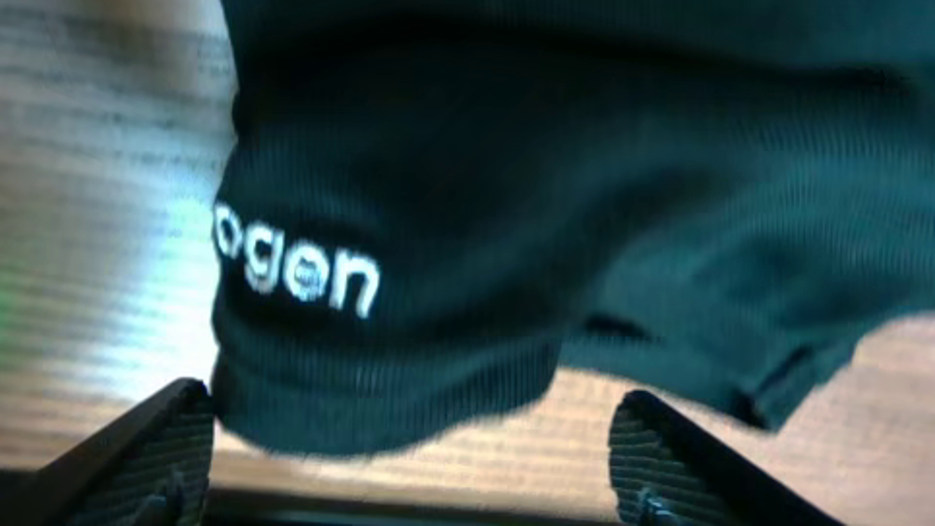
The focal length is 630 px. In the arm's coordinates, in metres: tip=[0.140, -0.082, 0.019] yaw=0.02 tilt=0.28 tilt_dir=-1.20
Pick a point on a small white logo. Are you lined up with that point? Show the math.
Small white logo: at (295, 265)
Going straight down, the gripper lands at: (397, 256)
Offset right in the picture ≈ -0.013 m
Offset up in the picture ≈ 0.030 m
Picture right, in the arm's axes = (cos(yaw), sin(yaw)) = (cos(0.02), sin(0.02)) = (1.000, 0.020)
Picture up, in the arm's axes = (-sin(yaw), cos(yaw)) = (-0.020, 1.000)
Move = offset right × picture right + offset up × picture up = -0.013 × (1.000, 0.020) + 0.030 × (-0.020, 1.000) = (-0.014, 0.030) m
Goal = tip + move = (0.140, -0.082) + (-0.014, 0.030) = (0.126, -0.052) m
Distance to move = √((-0.014)² + 0.030²) = 0.033 m
Lined up (within 0.02 m)? 0.033 ≥ 0.02, so no
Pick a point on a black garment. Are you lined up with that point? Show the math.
Black garment: at (635, 74)
Going straight down, the gripper lands at: (397, 256)
Offset right in the picture ≈ 0.031 m
Offset up in the picture ≈ 0.046 m
Picture right, in the arm's axes = (cos(yaw), sin(yaw)) = (cos(0.02), sin(0.02)) = (1.000, 0.020)
Picture up, in the arm's axes = (-sin(yaw), cos(yaw)) = (-0.020, 1.000)
Move = offset right × picture right + offset up × picture up = 0.031 × (1.000, 0.020) + 0.046 × (-0.020, 1.000) = (0.030, 0.047) m
Goal = tip + move = (0.140, -0.082) + (0.030, 0.047) = (0.170, -0.035) m
Distance to move = √(0.030² + 0.047²) = 0.056 m
Lined up (within 0.02 m)? 0.056 ≥ 0.02, so no
